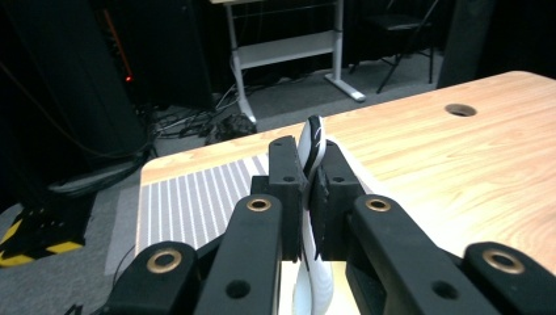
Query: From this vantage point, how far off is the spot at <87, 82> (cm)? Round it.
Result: 126
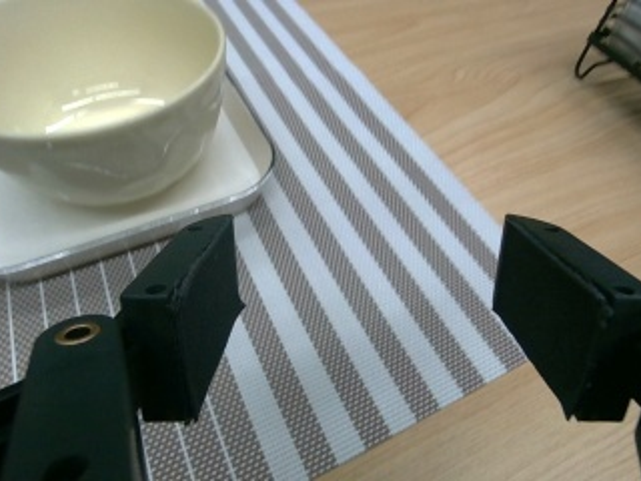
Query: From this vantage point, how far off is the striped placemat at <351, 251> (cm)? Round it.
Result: 21
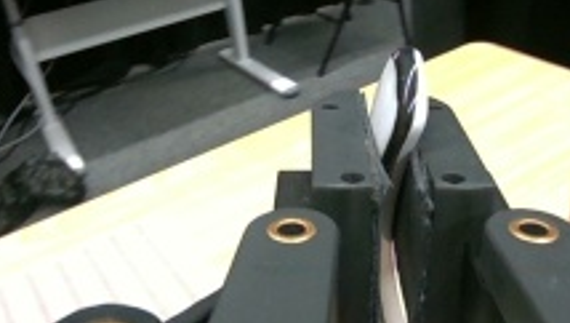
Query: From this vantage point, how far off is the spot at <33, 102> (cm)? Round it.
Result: 212
